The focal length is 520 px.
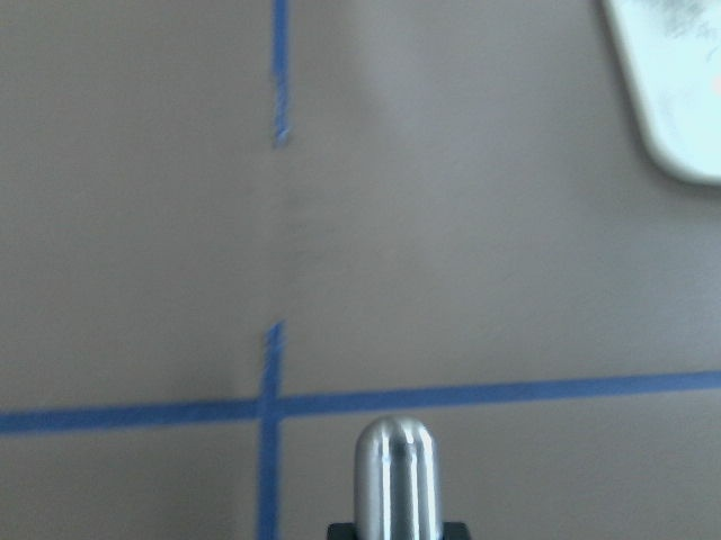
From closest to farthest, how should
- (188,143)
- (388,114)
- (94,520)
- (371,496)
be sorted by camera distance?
(371,496), (94,520), (188,143), (388,114)

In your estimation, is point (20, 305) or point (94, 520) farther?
point (20, 305)

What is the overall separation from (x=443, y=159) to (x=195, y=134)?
150 mm

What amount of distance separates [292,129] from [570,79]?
201 millimetres

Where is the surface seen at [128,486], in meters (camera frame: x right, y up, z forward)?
(-0.108, -0.100, 0.245)

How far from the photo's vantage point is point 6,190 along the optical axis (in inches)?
11.12

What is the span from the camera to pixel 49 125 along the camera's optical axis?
0.30m

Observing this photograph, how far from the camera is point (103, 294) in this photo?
0.27 meters

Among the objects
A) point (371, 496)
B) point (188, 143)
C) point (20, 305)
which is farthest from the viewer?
point (188, 143)

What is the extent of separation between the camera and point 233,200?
0.30 metres

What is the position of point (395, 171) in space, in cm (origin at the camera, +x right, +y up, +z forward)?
(2.1, 6.2, 31.7)

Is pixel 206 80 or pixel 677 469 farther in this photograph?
pixel 206 80

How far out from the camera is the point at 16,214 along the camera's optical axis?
0.915 ft

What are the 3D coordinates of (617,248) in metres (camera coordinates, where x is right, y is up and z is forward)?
(0.158, 0.015, 0.323)

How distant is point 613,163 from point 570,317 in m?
0.12

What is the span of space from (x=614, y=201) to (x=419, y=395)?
18.2 centimetres

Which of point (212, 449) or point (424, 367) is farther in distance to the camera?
point (424, 367)

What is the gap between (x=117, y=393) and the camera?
25.8 centimetres

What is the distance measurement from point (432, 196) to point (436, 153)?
3.1 centimetres

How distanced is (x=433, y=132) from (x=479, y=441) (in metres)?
0.19

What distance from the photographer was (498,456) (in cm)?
27.0

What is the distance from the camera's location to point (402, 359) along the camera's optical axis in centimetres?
28.1

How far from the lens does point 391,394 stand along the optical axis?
0.27 metres
